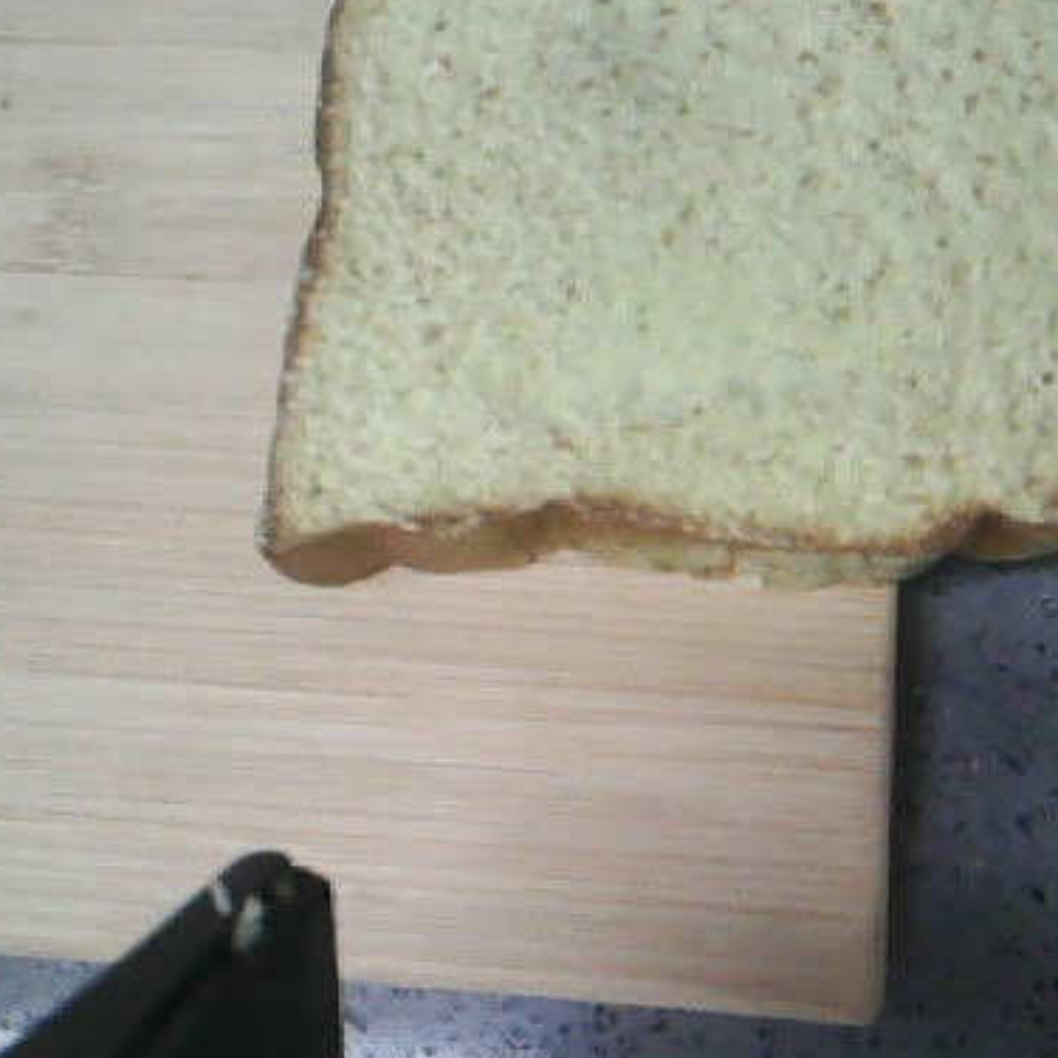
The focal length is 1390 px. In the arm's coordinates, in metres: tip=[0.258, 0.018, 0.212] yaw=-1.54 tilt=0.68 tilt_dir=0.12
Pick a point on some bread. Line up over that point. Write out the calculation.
Bread: pixel (791, 249)
Going straight down, the gripper lands at: (749, 976)
Error right in the picture: about 0.011 m
Error up in the picture: about 0.102 m
Picture right, in the arm's axes = (cos(yaw), sin(yaw)) = (cos(-1.54), sin(-1.54)) = (0.031, -1.000)
Picture up, in the arm's axes = (-sin(yaw), cos(yaw)) = (1.000, 0.031)
Move = error right * picture right + error up * picture up = 0.011 * (0.031, -1.000) + 0.102 * (1.000, 0.031) = (0.102, -0.008) m
Goal = tip + move = (0.258, 0.018) + (0.102, -0.008) = (0.360, 0.010) m
Length of the move = sqrt(0.102^2 + (-0.008)^2) = 0.102 m
Lined up before the move (within 0.02 m)? 0.102 >= 0.02, so no
